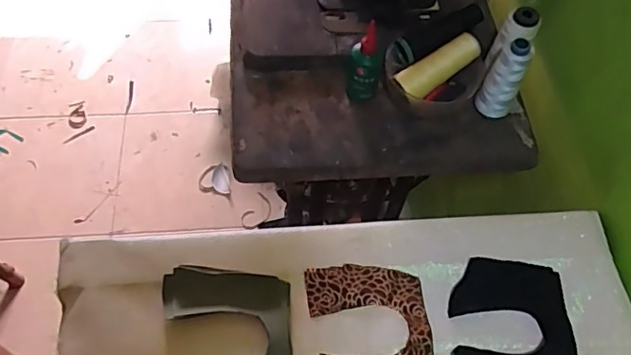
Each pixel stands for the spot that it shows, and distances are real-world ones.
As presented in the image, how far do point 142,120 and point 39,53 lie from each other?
47.0 cm

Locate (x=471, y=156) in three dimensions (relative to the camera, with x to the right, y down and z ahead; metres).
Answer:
(0.200, -0.027, 0.709)

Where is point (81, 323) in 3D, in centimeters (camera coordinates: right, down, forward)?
(-24.4, 15.2, 55.5)

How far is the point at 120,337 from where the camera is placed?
21.49 inches

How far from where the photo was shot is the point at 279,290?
0.573 meters

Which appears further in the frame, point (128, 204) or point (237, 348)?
point (128, 204)

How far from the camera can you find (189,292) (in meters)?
0.562

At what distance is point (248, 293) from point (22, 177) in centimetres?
124.3

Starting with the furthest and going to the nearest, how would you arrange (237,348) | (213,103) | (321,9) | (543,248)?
(213,103)
(321,9)
(543,248)
(237,348)

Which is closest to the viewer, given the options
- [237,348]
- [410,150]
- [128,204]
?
[237,348]

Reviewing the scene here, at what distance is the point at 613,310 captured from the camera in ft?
1.910

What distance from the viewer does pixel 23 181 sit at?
1.528 m

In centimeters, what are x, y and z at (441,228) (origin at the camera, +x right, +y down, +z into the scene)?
(14.2, 5.8, 61.7)

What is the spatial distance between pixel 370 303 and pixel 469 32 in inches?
14.28

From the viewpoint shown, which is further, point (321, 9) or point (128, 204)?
point (128, 204)

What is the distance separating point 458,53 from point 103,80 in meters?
1.370

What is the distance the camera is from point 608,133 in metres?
0.653

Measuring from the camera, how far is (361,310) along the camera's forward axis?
1.881 feet

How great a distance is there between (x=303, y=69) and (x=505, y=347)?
0.434 metres

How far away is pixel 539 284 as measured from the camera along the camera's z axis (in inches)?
23.19

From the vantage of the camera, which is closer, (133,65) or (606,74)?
(606,74)

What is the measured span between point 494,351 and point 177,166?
1.171 m

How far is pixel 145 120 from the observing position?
1646mm
